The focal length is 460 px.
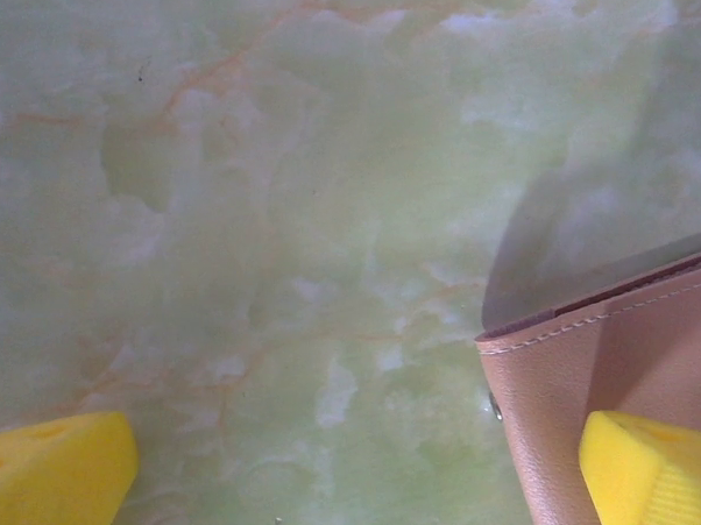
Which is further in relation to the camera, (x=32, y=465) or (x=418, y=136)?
(x=418, y=136)

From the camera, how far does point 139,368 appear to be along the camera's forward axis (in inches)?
3.71

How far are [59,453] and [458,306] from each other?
0.081m

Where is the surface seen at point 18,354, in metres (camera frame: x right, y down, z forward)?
(-0.067, 0.018, 0.091)

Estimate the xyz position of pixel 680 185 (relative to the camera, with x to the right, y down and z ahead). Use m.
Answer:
(0.084, -0.020, 0.116)

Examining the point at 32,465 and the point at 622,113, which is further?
the point at 622,113

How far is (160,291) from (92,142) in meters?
0.034

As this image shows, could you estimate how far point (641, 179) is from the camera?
114 millimetres

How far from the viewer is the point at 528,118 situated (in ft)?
0.362

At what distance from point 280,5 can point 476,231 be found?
68 millimetres

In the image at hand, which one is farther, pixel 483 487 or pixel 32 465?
pixel 483 487

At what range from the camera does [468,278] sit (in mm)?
106

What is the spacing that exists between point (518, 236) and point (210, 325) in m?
0.073

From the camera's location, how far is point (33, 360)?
0.091m

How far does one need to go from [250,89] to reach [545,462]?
0.105 m

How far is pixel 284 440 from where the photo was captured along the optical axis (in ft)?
0.322

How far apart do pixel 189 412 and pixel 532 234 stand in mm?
87

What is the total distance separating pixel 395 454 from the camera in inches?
4.00

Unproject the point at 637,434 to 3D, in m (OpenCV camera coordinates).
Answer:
(0.049, 0.029, 0.077)

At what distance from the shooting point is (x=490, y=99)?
0.357ft

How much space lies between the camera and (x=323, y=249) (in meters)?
0.101
